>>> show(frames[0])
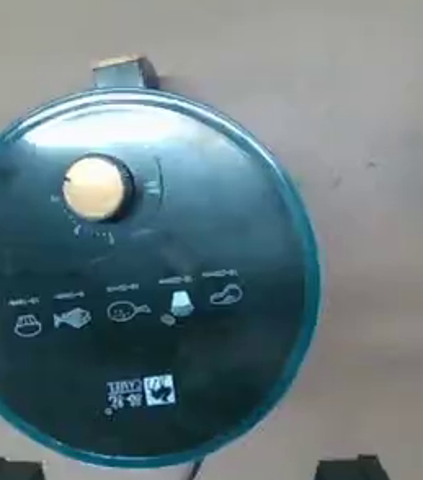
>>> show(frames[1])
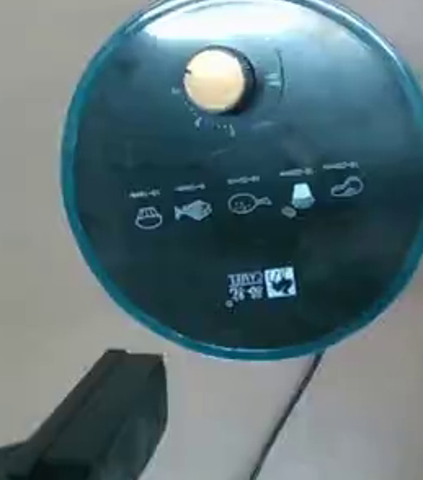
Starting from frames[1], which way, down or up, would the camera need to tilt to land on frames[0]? up
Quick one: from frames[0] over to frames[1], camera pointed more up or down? down
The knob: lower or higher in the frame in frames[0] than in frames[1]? lower
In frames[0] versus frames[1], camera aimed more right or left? right
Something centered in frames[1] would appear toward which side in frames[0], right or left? left
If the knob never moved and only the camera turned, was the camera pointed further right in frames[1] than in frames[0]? no
